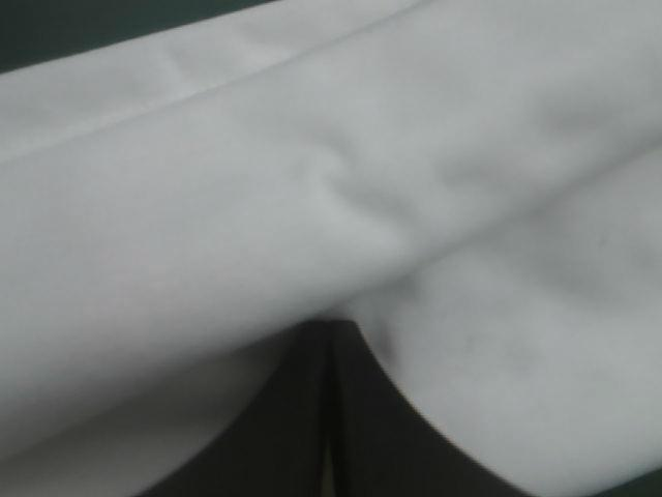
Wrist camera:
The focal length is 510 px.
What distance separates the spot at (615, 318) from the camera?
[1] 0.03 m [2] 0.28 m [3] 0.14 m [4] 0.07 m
3
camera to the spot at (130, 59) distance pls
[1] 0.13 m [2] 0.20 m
1
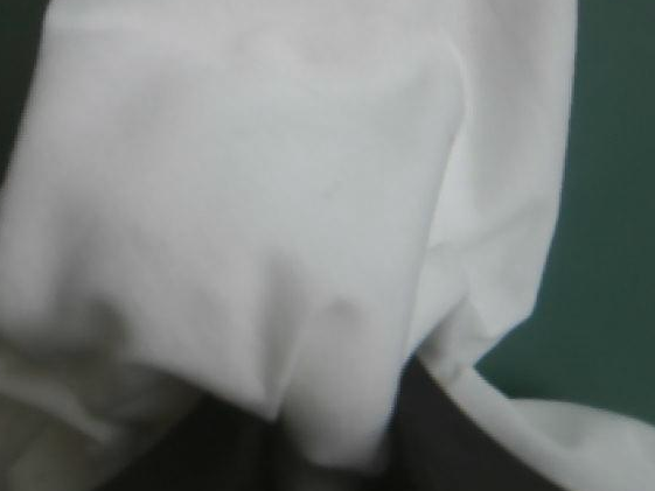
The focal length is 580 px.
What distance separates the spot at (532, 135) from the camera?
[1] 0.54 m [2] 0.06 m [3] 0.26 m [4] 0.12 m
4
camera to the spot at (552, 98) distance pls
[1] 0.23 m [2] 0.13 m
2
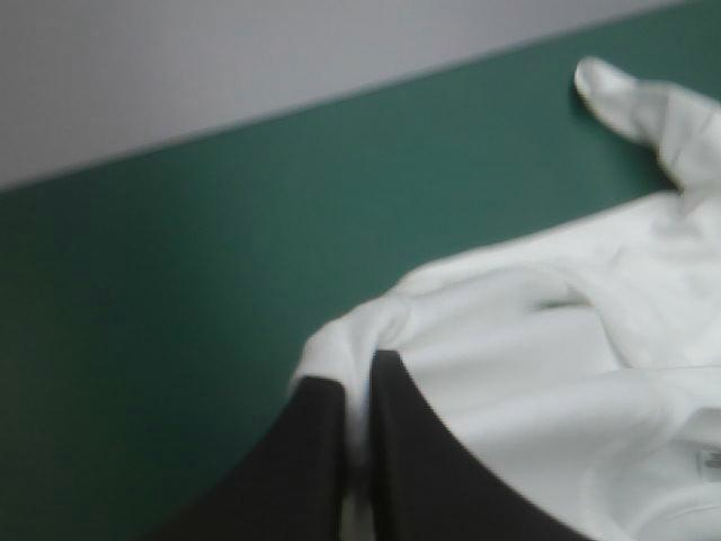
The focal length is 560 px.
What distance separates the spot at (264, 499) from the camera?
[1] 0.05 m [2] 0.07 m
2
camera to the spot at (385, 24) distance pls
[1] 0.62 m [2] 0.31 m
1
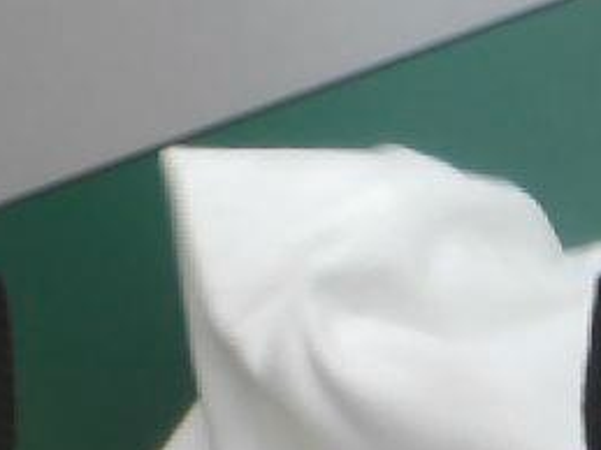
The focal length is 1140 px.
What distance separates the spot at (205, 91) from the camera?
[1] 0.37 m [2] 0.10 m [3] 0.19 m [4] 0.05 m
1
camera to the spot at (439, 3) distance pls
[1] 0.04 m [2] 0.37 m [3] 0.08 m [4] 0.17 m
2
